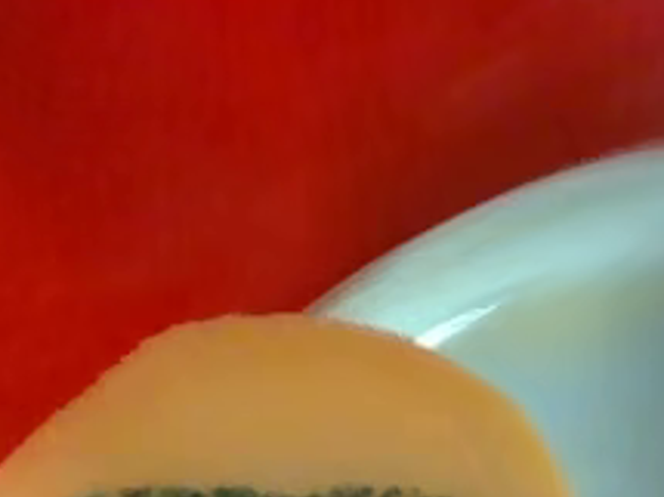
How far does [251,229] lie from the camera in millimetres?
133

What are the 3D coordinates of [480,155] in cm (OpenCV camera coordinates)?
(2.0, -1.2, 14.2)

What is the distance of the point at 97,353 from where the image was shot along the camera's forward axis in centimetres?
12.6

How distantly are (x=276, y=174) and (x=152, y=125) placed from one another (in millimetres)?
17

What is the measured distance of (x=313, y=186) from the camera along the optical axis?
13.6 cm

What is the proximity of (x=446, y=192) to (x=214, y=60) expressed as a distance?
36mm

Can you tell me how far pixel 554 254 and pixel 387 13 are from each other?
0.131ft

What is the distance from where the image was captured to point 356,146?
0.138 m

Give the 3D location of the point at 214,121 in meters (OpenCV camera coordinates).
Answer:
(-0.016, -0.016, 0.134)

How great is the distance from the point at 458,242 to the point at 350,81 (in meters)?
0.026

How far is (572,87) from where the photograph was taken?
14.7 centimetres

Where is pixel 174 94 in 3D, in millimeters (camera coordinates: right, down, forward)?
(-21, -20, 133)

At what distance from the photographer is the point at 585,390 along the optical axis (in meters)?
0.140

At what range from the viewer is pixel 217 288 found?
0.429 feet

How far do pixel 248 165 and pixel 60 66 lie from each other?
2.7cm

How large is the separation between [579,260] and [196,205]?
0.053m

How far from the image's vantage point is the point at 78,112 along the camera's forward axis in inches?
5.10

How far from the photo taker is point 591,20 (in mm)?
149
